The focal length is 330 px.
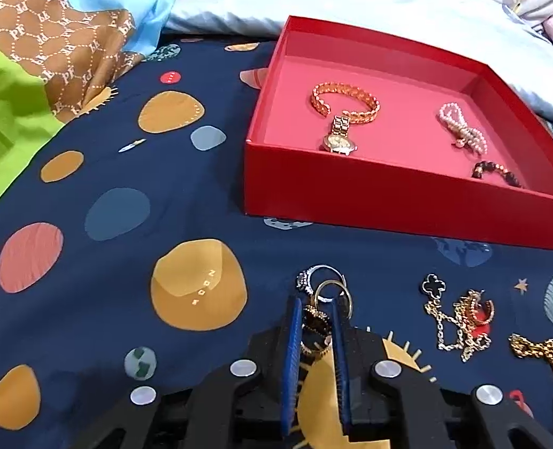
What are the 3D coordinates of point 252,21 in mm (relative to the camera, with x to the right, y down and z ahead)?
(-34, -232, 327)

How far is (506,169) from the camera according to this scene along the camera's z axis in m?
0.229

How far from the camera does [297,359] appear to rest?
0.093m

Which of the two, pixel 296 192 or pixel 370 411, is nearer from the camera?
pixel 370 411

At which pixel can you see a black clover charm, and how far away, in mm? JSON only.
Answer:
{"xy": [434, 286], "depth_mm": 159}

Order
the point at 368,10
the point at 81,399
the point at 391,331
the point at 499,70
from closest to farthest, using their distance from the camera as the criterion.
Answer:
the point at 81,399 < the point at 391,331 < the point at 499,70 < the point at 368,10

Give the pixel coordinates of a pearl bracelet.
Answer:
[462, 128]

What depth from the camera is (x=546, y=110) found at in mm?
334

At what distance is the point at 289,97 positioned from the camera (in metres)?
0.265

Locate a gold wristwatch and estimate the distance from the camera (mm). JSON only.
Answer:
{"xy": [339, 137], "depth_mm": 223}

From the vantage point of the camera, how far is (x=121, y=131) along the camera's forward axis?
22.4cm

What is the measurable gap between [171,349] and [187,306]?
0.073 feet

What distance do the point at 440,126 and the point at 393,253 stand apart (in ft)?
0.549

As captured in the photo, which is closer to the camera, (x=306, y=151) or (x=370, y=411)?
(x=370, y=411)

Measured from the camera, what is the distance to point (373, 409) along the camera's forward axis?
6.6cm

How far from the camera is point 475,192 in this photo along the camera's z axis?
0.480ft

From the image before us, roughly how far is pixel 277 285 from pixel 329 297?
2.5cm

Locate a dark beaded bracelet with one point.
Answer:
(497, 173)

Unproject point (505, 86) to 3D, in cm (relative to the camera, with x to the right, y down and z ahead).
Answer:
(23.7, -14.7, 26.2)

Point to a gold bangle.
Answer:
[345,101]

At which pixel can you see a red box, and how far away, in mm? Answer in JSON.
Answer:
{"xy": [416, 198], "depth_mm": 155}

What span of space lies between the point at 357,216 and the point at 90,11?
1.183ft

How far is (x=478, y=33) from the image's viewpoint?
1.608 ft
